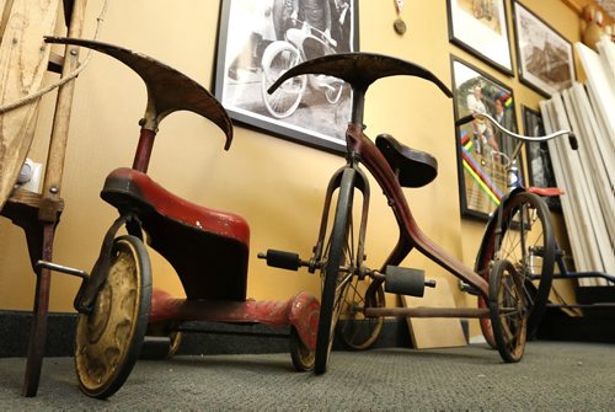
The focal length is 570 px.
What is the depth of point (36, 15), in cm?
85.9
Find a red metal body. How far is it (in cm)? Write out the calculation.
Position in the image: (204, 258)
Edge pixels: (108, 175), (313, 347)
Apparent size = √((313 - 108)² + (347 - 175)²) = 268 px
Physical size ≈ 47.3 cm
Distance = focal length × physical size / apparent size = 570 × 47.3 / 268 = 100.6 cm
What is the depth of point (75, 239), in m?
1.15
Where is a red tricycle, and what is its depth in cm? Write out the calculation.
Position in the image: (176, 241)
Edge pixels: (154, 59), (174, 349)
Apparent size = √((174 - 154)² + (349 - 59)²) = 291 px
Physical size ≈ 47.5 cm
Distance = focal length × physical size / apparent size = 570 × 47.5 / 291 = 93.0 cm
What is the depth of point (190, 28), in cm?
138.1
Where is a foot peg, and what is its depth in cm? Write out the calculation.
Position in the image: (406, 281)
Edge pixels: (385, 277), (434, 287)
Apparent size = √((434 - 385)² + (287 - 277)²) = 50 px
Physical size ≈ 9.5 cm
Distance = focal length × physical size / apparent size = 570 × 9.5 / 50 = 108.3 cm
